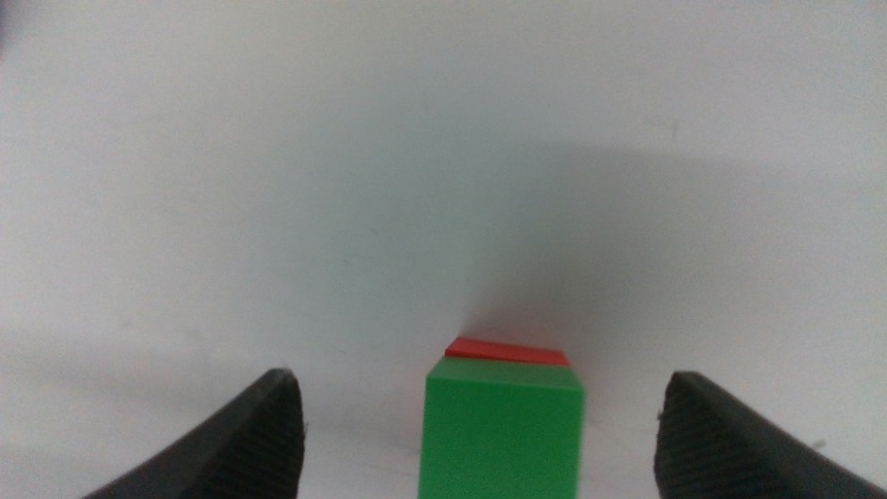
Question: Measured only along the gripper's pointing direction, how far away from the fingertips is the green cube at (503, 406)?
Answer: 7.3 centimetres

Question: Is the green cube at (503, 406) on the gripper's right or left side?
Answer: right

